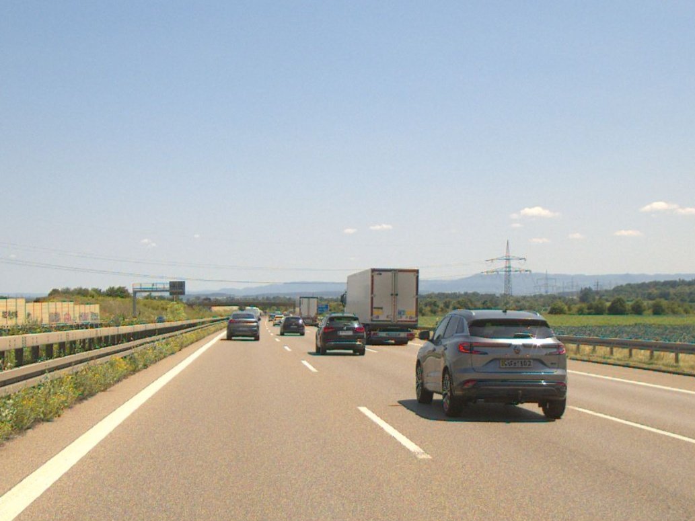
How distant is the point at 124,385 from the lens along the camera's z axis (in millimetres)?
22900

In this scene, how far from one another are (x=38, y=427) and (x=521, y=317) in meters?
6.74

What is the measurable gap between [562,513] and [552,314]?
699 centimetres

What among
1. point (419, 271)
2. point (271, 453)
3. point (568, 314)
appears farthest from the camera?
point (419, 271)

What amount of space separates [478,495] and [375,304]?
4812 centimetres

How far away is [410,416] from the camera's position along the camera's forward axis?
1682 cm

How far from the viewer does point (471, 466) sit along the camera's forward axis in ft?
37.4

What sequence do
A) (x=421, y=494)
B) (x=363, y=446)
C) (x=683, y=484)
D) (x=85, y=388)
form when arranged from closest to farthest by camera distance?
1. (x=421, y=494)
2. (x=683, y=484)
3. (x=363, y=446)
4. (x=85, y=388)

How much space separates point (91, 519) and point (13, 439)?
5185 mm

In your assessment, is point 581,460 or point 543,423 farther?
point 543,423

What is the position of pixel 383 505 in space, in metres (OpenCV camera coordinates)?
(0.29, 1.91, 8.84)

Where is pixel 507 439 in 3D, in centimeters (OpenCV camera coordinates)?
(209, 224, 1436)

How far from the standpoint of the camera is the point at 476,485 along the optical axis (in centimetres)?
1004

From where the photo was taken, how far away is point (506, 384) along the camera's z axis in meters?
14.9

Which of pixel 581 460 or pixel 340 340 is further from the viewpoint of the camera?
pixel 340 340

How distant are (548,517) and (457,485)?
1.57 m

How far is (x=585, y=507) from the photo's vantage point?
355 inches

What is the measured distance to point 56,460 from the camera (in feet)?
36.3

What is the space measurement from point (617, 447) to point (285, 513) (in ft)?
20.7

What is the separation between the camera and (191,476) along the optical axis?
33.2ft

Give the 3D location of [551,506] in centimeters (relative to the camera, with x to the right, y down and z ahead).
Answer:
(166, 192, 894)

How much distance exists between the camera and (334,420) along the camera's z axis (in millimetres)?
15942

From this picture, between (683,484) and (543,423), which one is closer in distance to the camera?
(683,484)
